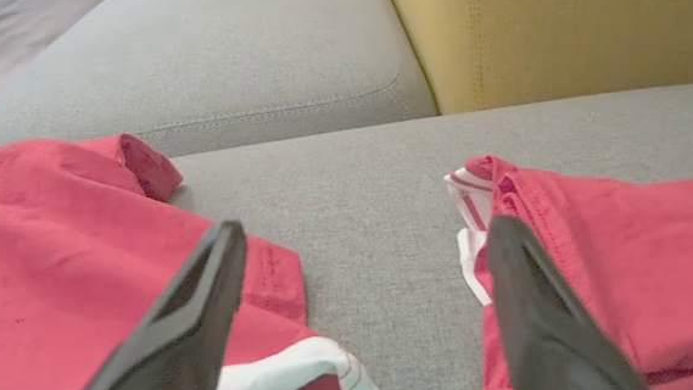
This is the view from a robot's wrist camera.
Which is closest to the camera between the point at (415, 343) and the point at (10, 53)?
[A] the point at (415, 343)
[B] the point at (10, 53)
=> A
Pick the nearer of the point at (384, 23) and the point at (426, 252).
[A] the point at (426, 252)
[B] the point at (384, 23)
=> A
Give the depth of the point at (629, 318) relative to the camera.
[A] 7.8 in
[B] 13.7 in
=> A
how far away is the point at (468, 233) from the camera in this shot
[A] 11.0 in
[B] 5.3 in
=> A
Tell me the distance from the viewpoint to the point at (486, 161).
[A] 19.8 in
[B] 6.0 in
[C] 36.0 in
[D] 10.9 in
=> D
